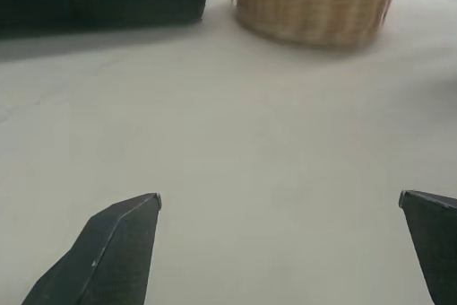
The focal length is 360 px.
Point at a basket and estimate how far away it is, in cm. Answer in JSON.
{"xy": [317, 7], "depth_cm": 39.5}
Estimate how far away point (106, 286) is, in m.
0.065
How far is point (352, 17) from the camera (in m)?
0.401
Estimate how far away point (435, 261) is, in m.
0.086
